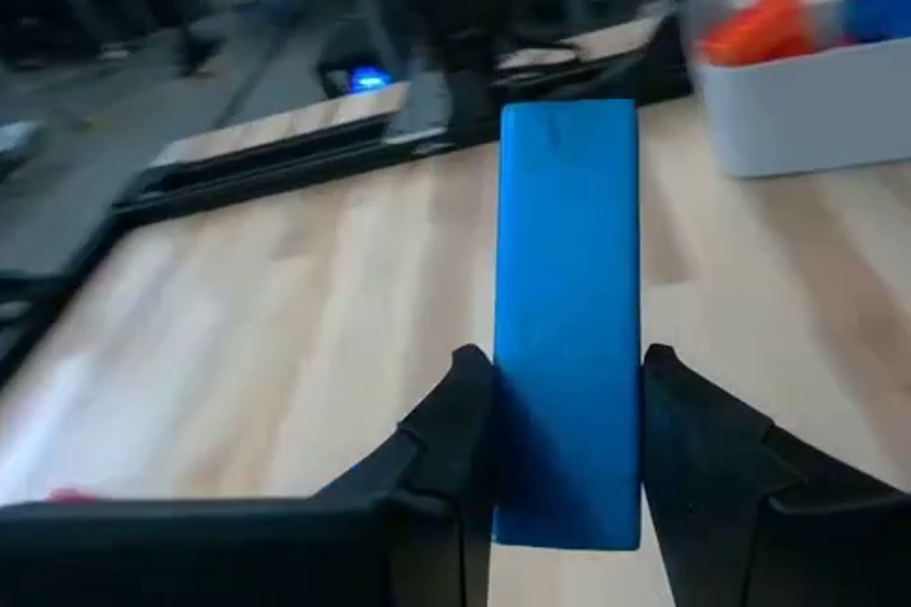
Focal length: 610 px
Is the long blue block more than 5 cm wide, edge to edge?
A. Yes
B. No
B.
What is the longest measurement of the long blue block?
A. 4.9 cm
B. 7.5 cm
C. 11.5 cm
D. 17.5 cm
B.
